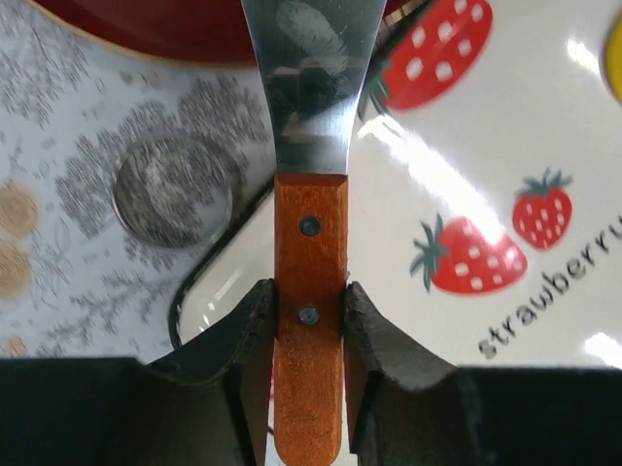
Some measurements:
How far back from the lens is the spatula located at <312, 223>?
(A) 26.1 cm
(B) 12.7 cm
(B) 12.7 cm
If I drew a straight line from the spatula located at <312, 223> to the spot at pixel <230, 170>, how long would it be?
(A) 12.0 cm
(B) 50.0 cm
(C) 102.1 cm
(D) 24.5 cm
(A) 12.0 cm
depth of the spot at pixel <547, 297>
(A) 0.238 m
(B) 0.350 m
(A) 0.238 m
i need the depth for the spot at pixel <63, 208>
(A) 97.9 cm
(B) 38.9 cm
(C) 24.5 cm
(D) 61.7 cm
(C) 24.5 cm
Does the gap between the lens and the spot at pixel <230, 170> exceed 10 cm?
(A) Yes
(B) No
(A) Yes
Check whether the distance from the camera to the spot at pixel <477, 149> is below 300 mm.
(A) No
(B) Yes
(B) Yes
